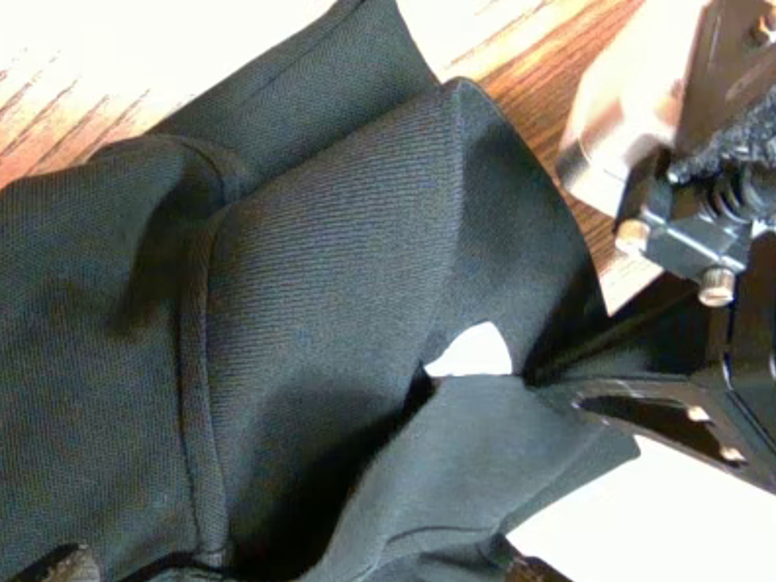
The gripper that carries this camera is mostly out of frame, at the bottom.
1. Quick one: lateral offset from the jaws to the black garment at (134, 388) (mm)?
43 millimeters left.
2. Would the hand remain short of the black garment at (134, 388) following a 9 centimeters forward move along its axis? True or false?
false
